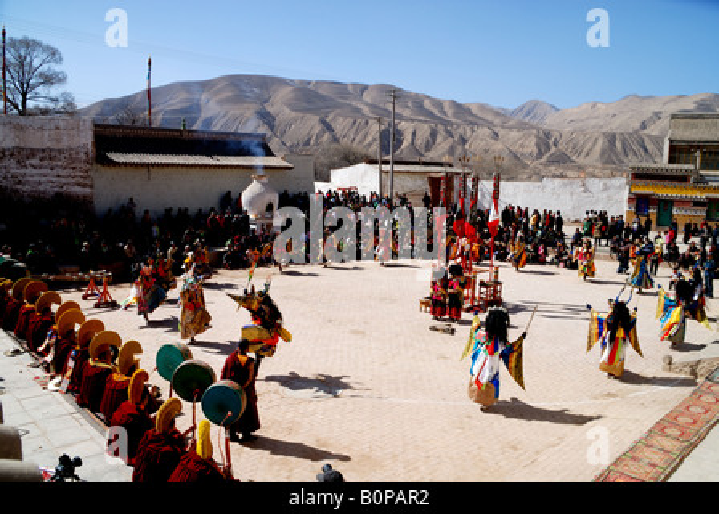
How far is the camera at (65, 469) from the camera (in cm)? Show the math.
Edges: (51, 478), (80, 478)
Real size: about 26.4 cm
Size in pixels = 80 - 51 = 29 px
Focal length: about 540 px
Depth = focal length * real size / size in pixels = 540 * 26.4 / 29 = 491.6 cm
